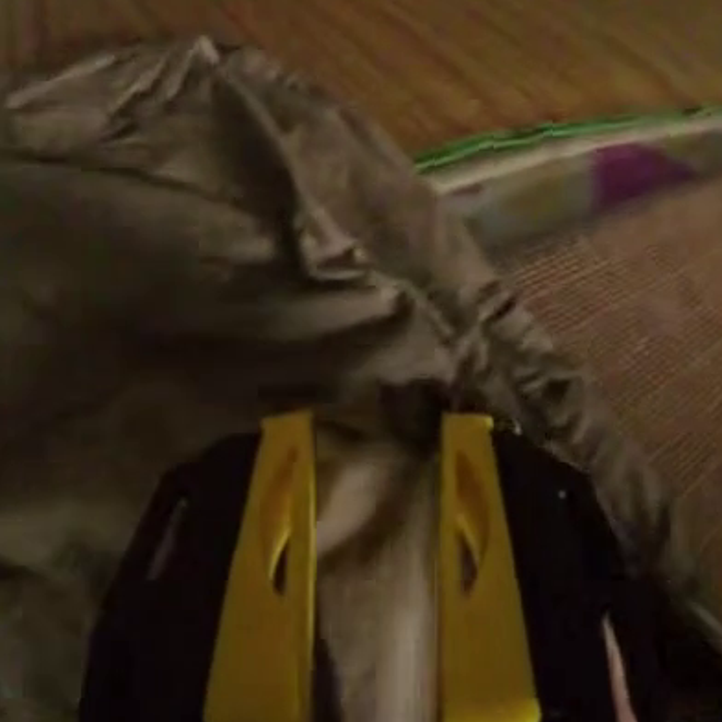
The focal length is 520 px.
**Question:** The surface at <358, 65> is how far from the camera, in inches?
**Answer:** Approx. 21.1 inches.

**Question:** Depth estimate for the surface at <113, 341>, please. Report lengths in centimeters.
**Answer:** Approx. 31.5 centimeters.

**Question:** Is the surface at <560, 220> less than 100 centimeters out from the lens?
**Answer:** Yes.

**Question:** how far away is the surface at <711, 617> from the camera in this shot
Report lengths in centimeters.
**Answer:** Approx. 27.4 centimeters.

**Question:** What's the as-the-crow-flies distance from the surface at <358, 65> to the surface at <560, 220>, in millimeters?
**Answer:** Approx. 284 millimeters.

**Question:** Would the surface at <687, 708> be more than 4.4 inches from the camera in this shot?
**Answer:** Yes.

